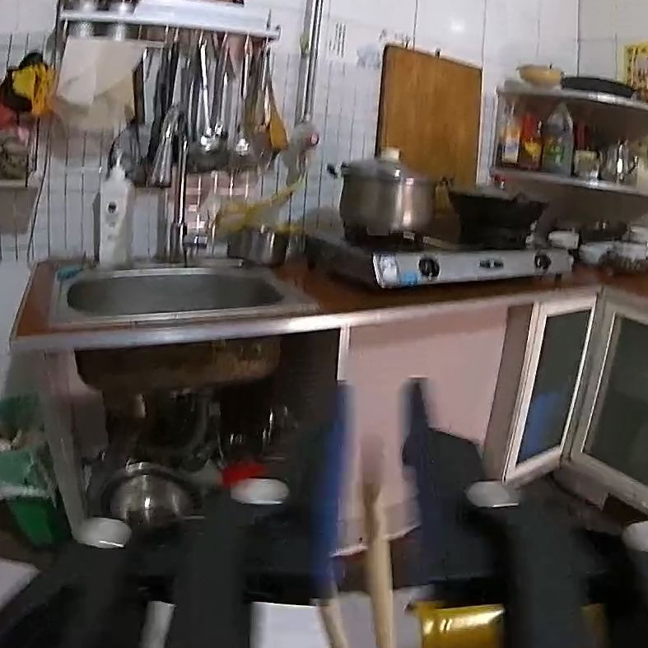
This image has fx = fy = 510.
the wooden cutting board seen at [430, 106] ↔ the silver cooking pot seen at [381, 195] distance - 24.4 inches
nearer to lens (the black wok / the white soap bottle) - the white soap bottle
